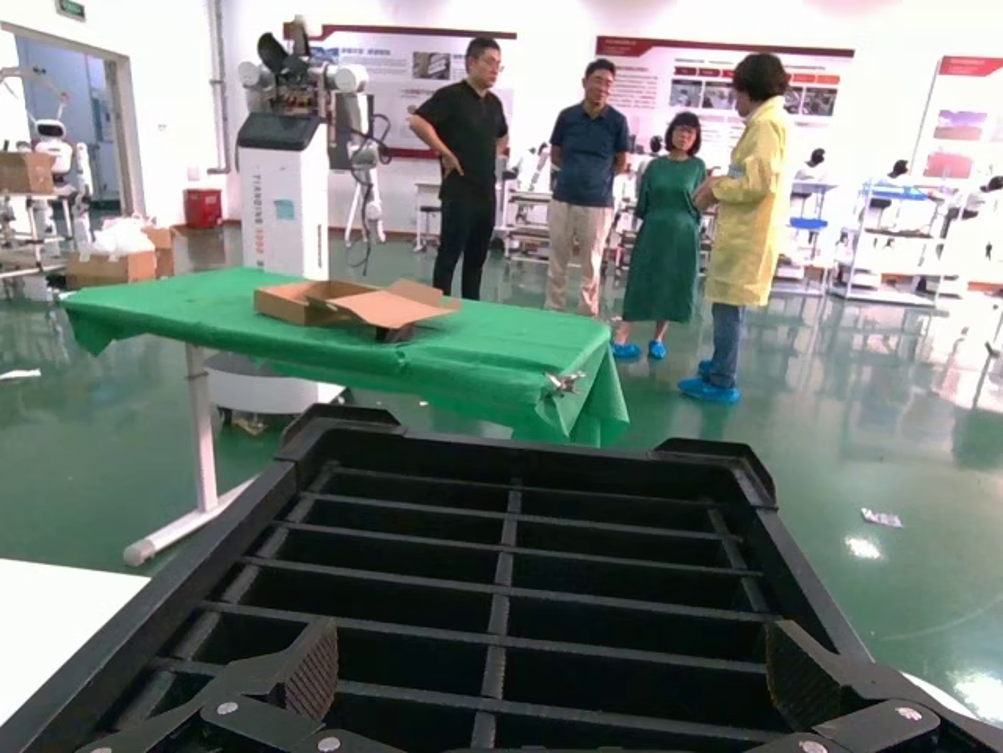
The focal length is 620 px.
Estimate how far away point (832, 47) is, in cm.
585.7
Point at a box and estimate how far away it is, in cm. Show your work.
Position in the image: (336, 301)
Endpoints: (259, 310), (455, 310)
Size in pixels = 455 - 259 = 196 px
Physical size ~ 43.0 cm
Depth = focal length * physical size / size in pixels = 620 * 43.0 / 196 = 136.0 cm
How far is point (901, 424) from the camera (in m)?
3.123
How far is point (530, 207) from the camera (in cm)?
650.4
